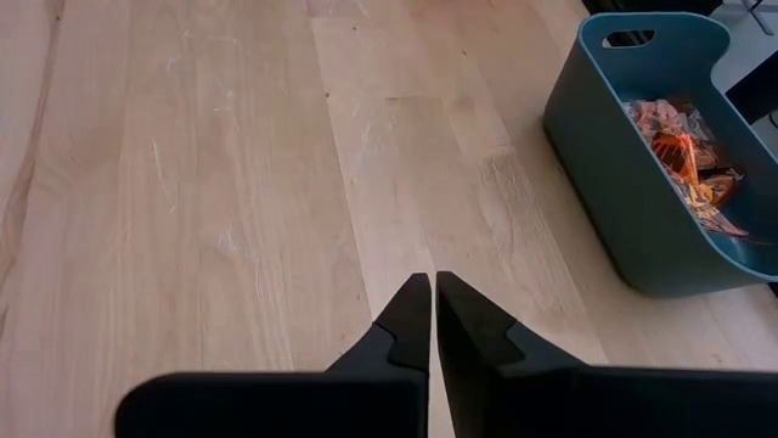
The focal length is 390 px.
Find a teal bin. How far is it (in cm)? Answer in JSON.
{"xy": [678, 260], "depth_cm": 22.2}
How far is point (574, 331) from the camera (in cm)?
25.1
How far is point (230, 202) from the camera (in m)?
0.251
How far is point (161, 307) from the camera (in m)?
0.215
